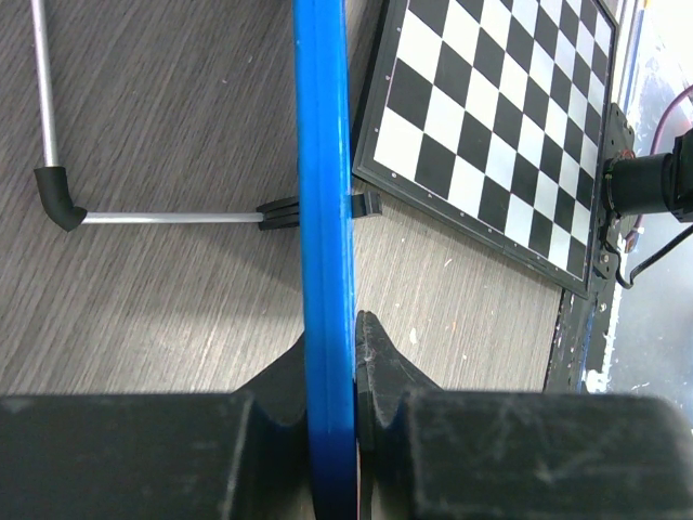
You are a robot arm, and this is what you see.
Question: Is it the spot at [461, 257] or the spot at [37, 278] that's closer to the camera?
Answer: spot at [37, 278]

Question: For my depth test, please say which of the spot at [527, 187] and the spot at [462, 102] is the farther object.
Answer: spot at [527, 187]

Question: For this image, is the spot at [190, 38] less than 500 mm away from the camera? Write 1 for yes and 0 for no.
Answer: 1

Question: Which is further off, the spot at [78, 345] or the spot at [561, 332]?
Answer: spot at [561, 332]

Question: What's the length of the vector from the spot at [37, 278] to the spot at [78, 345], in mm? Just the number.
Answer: 32

